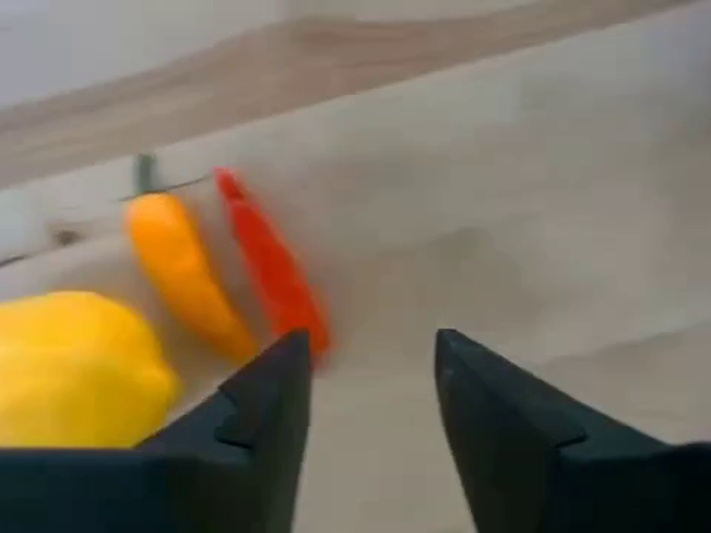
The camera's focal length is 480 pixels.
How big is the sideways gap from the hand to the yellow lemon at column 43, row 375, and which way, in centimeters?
left by 7.4
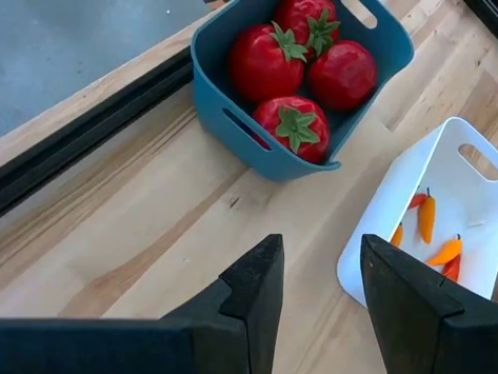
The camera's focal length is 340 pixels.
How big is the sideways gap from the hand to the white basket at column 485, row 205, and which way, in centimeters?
right by 20.5
